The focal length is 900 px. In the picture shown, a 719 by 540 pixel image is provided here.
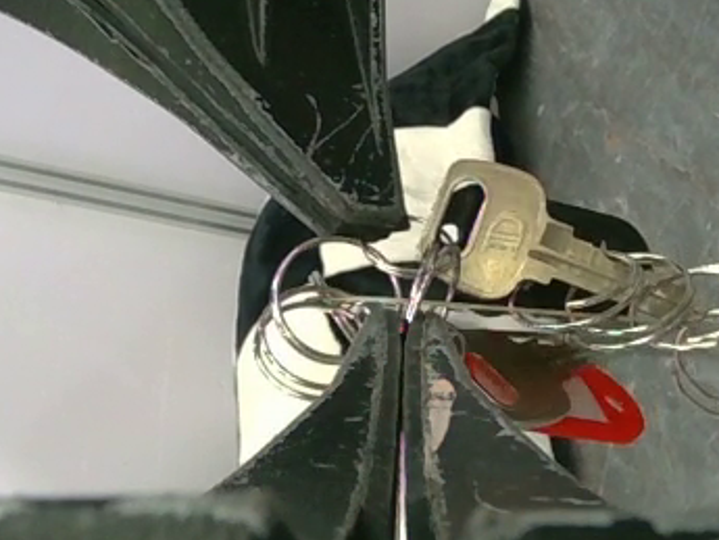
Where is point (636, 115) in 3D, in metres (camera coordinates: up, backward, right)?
(0.114, -0.651, 0.206)

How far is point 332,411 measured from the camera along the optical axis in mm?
106

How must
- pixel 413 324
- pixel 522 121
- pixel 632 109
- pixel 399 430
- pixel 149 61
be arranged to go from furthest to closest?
pixel 522 121 > pixel 632 109 > pixel 149 61 > pixel 413 324 > pixel 399 430

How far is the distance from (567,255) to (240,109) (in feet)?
0.204

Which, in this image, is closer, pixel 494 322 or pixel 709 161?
pixel 494 322

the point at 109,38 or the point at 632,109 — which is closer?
the point at 109,38

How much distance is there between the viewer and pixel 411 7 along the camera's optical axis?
917 millimetres

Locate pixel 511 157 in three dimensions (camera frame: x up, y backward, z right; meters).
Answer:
(0.104, -0.820, 0.141)

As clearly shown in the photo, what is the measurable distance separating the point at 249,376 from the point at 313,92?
0.637m

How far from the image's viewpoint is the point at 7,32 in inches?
36.20

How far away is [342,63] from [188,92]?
0.030 meters

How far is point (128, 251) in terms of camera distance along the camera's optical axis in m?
1.051

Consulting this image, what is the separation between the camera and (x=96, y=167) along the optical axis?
1063mm

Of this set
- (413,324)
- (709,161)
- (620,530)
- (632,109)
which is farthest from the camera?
(632,109)

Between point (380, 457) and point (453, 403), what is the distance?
17 millimetres

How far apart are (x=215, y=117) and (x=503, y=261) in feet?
0.190

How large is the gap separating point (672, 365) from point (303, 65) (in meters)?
0.459

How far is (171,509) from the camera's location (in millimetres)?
36

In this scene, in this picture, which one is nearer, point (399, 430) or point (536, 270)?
point (399, 430)

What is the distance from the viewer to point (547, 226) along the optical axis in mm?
150

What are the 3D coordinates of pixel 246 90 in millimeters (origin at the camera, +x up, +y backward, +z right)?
(31, -158, -19)

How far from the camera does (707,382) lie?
0.537 m

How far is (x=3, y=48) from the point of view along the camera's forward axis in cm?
93.4
